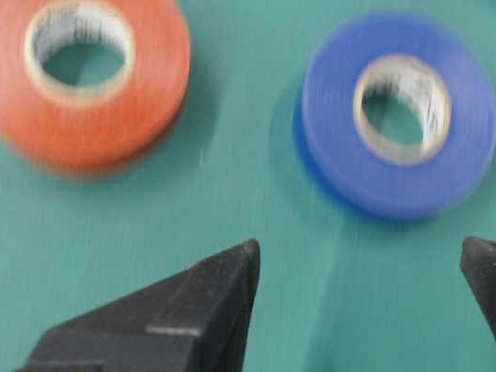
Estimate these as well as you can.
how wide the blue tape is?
The span of the blue tape from edge to edge is 2.9 inches.
